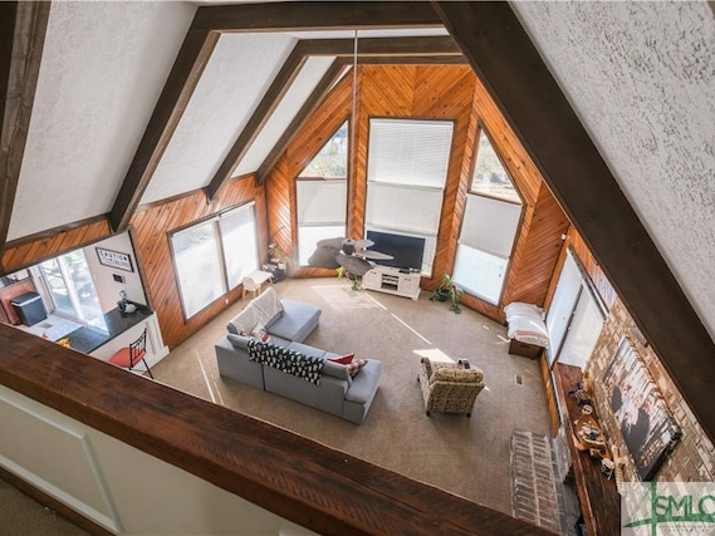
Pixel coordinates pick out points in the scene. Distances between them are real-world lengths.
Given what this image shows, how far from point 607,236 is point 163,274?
18.2ft

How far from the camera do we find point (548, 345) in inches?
213

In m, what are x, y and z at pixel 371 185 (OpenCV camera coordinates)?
(0.26, -1.61, 7.02)

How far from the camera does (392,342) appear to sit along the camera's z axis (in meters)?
6.03

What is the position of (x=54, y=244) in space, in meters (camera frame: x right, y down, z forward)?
(-3.44, -0.27, 4.03)

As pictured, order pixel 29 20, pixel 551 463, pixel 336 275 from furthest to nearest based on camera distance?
pixel 336 275, pixel 551 463, pixel 29 20

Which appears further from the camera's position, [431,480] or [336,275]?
[336,275]

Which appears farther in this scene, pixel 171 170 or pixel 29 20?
pixel 171 170

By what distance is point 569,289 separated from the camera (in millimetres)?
4998

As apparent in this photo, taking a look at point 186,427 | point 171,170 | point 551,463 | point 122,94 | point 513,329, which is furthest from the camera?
point 513,329

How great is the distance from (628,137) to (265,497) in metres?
1.38

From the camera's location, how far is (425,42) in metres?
4.04

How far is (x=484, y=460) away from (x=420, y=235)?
13.3 feet

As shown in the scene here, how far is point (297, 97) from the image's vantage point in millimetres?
5702

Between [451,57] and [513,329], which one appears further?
[513,329]

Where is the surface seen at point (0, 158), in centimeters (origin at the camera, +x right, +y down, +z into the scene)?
(-263, -81, 260)

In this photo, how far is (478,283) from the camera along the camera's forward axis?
268 inches

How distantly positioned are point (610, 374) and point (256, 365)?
13.0ft

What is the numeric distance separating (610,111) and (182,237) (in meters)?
5.77

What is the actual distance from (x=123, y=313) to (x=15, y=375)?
496 cm

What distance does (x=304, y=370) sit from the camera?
172 inches

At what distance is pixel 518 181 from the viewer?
18.8ft

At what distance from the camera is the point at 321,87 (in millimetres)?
5833
